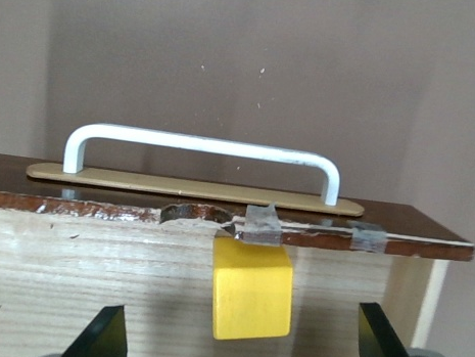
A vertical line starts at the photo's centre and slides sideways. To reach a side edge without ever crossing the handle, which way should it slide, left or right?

right

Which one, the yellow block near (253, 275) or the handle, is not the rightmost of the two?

the handle

